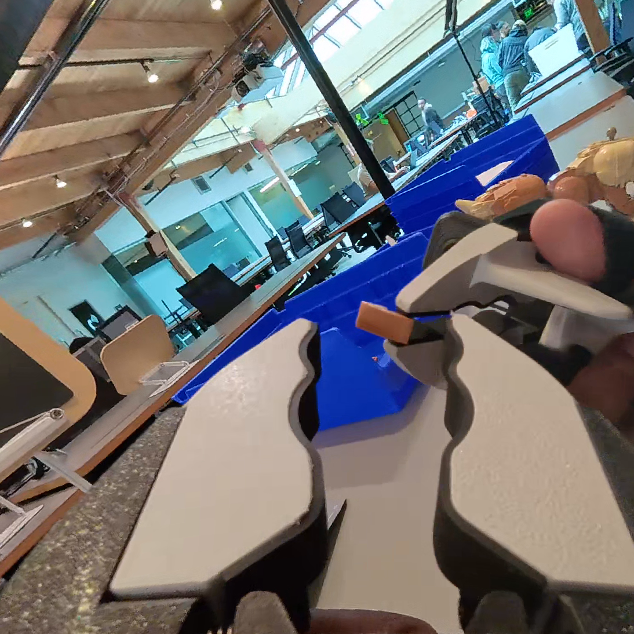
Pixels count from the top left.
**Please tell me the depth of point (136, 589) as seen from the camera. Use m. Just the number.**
0.063

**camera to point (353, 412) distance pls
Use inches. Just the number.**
17.5

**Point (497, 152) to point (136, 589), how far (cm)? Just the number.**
106.8

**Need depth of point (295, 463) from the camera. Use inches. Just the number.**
3.2

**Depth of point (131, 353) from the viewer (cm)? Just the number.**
211.6

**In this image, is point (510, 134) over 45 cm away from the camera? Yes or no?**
yes

